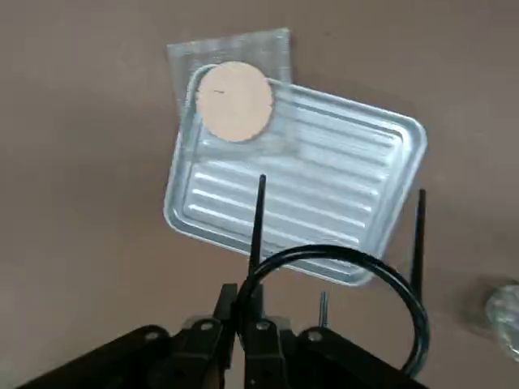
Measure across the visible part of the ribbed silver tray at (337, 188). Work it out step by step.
Physical span: about 25.9 cm
Edges: (176, 147), (404, 200)
Span in the image = sqrt((404 - 176)^2 + (200 - 147)^2) = 234 px
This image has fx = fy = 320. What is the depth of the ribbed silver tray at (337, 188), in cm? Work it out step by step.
Depth = focal length * physical span / span in the image = 320 * 25.9 / 234 = 35.4 cm
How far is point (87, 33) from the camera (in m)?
0.36
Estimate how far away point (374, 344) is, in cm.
39.2
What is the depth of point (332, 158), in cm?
34.8
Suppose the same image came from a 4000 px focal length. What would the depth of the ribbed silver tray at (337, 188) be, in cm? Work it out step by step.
Depth = focal length * physical span / span in the image = 4000 * 25.9 / 234 = 442.7 cm
